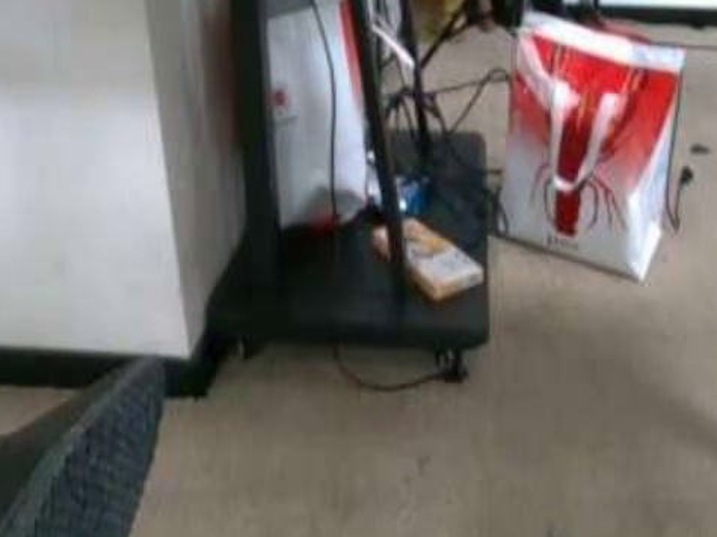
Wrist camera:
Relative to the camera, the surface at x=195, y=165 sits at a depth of 104.5 centimetres.
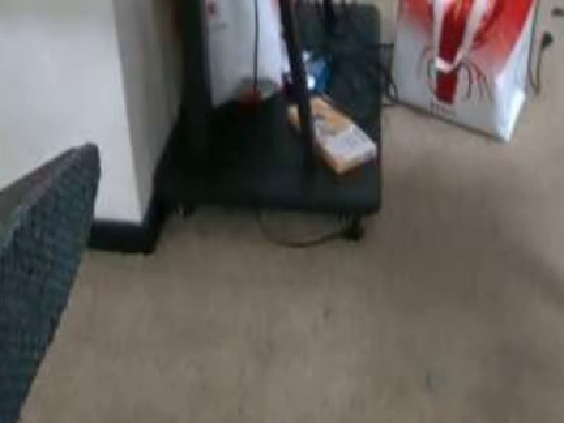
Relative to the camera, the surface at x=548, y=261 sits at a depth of 112.5 centimetres.
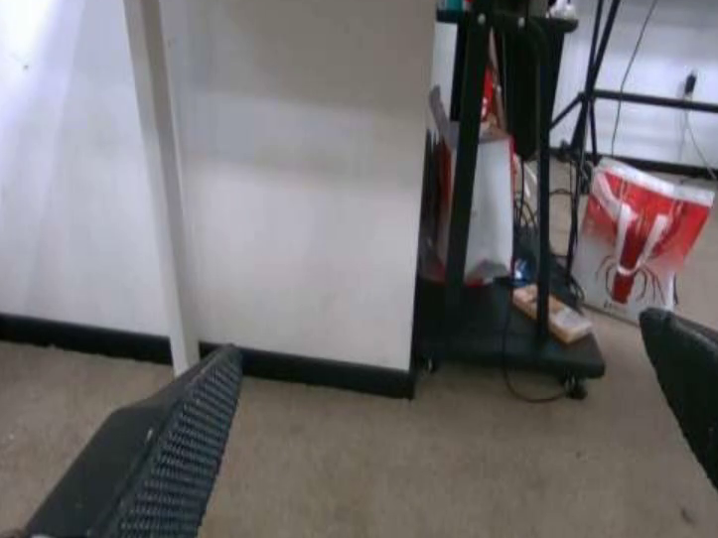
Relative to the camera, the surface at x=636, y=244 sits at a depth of 121.7 centimetres.
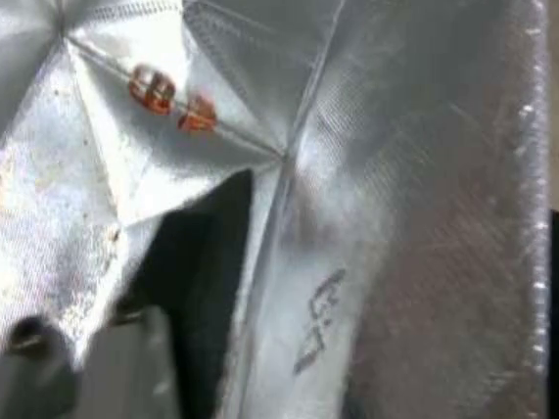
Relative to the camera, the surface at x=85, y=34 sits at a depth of 35.8 centimetres.
